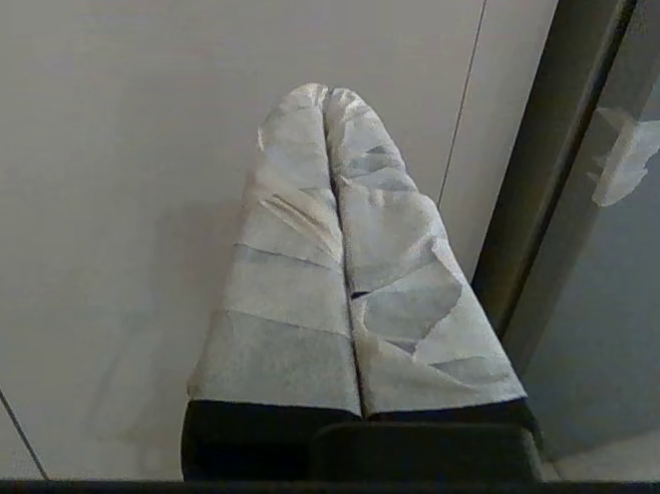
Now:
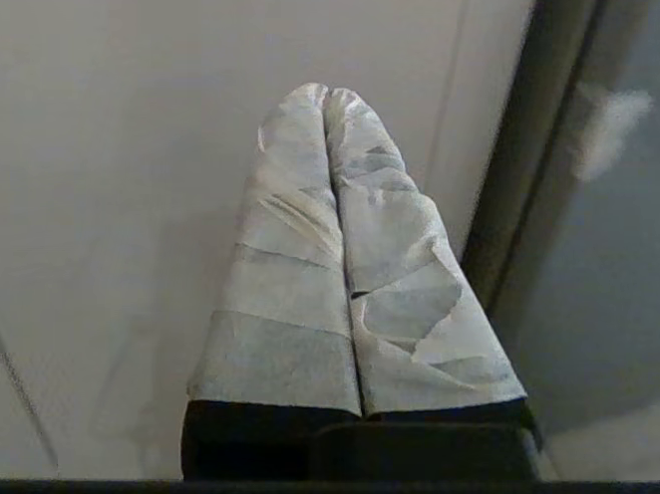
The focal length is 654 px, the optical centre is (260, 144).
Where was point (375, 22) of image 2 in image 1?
[390, 39]
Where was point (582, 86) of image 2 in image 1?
[604, 110]
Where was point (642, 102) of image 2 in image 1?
out of view
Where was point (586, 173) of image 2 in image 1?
[607, 198]
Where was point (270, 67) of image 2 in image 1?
[281, 85]
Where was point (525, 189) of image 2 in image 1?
[543, 209]
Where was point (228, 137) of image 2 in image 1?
[238, 157]
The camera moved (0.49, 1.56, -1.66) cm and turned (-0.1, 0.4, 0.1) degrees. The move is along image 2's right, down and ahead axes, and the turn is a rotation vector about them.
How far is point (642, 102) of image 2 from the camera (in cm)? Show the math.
Match in image 1: out of view, so can't triangulate
Depth ≈ 51.5 cm
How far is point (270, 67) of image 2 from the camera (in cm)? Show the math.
Match in image 1: (281, 85)
Lens distortion: small
With the camera's turn undone = (281, 85) rotated by (0.1, -0.4, -0.1) degrees = (276, 84)
Shift in y = 84 - 67 = 17 px
Pixels from centre = 84 - 144 = -60 px
Depth = (focal length * move down - pixels from centre * move ahead) / shift = (654 * 1.56 - (-60) * (-1.66)) / 17 = (1020.24 - 99.6) / 17 = 920.64 / 17 = 54.2 cm
